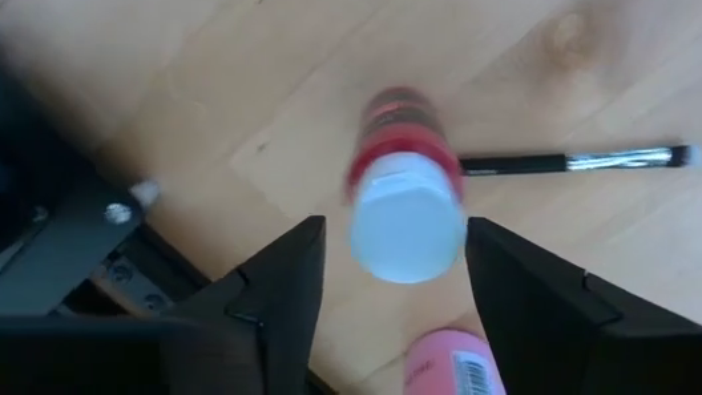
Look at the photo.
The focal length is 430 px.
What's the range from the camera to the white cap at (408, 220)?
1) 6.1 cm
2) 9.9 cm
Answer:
2) 9.9 cm
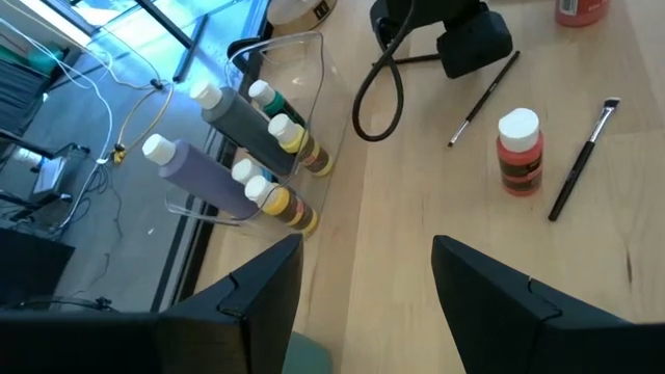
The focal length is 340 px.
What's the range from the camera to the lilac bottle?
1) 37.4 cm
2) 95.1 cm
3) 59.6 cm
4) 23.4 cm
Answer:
1) 37.4 cm
